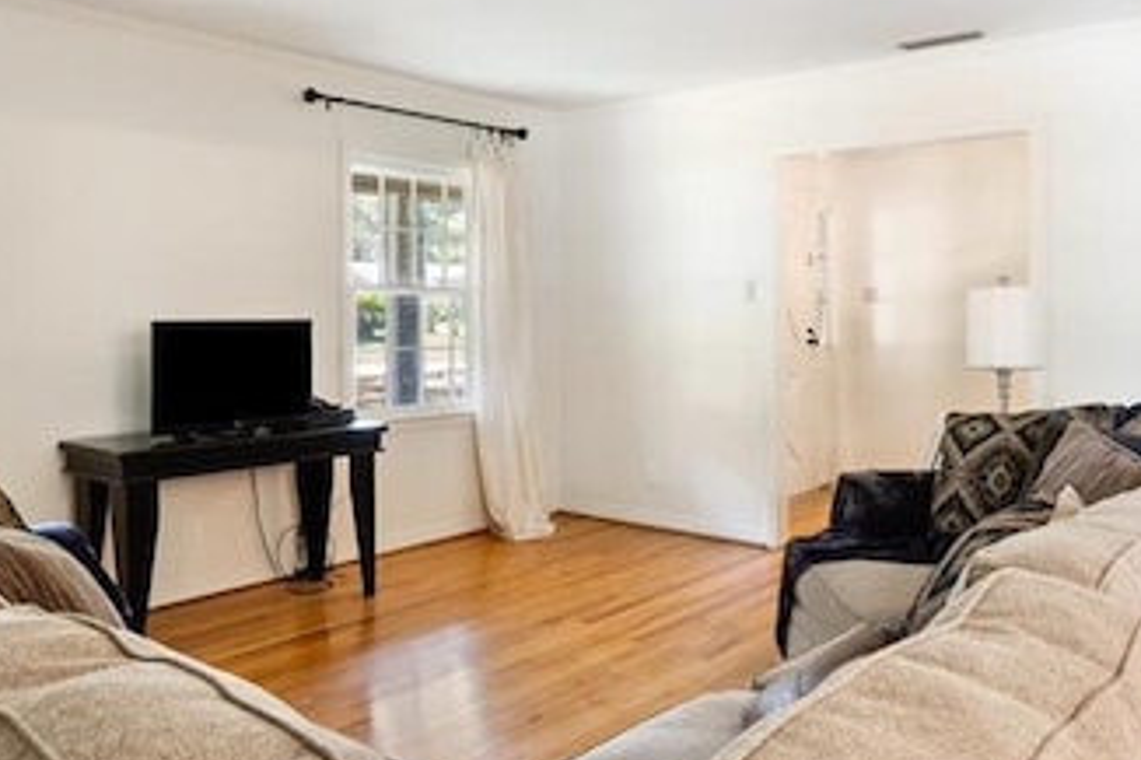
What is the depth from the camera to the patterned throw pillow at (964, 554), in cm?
196.9
